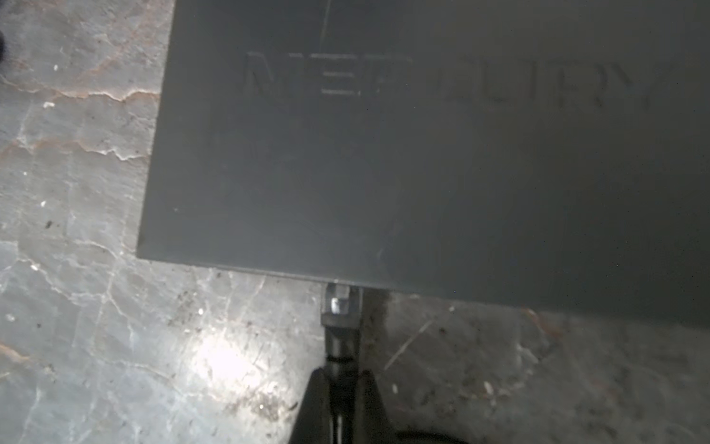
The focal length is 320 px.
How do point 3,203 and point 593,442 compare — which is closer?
point 593,442

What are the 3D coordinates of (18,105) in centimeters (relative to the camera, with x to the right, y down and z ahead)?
(-13.7, -4.5, 12.3)

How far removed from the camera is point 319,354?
0.342ft

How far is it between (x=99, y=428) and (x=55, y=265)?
0.06 metres

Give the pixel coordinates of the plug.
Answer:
[339, 304]

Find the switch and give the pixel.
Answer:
(451, 138)

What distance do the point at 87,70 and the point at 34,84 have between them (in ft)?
0.08

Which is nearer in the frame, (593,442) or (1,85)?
(593,442)

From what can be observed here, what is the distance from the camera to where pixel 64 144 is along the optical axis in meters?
0.12

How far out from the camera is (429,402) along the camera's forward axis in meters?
0.10

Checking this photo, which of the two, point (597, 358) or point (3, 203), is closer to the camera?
point (597, 358)

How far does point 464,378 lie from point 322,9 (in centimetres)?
10.9

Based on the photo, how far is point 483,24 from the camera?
0.289 ft

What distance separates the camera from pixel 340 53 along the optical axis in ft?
0.29

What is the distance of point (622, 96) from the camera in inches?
3.38

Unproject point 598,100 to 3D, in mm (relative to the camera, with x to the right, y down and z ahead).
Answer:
(65, -31, 86)

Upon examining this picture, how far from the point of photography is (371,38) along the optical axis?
8.8 centimetres

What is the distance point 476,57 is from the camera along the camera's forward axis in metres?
0.09

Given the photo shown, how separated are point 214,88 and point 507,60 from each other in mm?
83
